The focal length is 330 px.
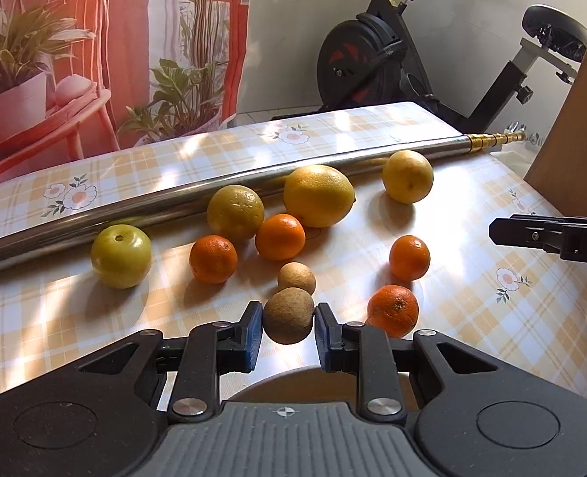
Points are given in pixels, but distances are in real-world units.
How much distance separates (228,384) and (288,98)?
1490 millimetres

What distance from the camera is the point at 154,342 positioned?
0.088 metres

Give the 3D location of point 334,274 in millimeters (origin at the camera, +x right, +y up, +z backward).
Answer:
(33, -29, -265)

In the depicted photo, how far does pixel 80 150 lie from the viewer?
20.75 inches

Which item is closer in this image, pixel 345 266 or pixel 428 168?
pixel 345 266

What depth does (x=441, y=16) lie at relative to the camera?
1.006 metres

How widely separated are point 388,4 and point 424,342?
4.000 feet

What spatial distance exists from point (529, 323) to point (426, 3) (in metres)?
1.329

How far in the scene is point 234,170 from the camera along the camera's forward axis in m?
0.344

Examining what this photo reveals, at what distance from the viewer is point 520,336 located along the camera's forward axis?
0.787ft

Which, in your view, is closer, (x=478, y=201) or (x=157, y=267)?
(x=157, y=267)

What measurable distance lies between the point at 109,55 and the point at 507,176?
0.743 m

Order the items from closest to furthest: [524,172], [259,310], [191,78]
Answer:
[259,310] → [524,172] → [191,78]

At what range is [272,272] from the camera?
25.7cm

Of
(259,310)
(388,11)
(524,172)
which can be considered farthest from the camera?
(388,11)

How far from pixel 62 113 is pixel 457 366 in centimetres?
64.2

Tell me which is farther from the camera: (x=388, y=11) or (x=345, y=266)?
(x=388, y=11)

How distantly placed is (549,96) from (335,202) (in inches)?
38.91

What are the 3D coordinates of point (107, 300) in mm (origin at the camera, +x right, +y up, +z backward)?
(-136, -46, -213)

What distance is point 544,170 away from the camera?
1.449 feet

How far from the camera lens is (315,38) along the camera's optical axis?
1302mm

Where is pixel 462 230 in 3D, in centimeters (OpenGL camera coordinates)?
(18.5, 0.8, -32.8)

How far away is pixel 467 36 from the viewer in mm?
971
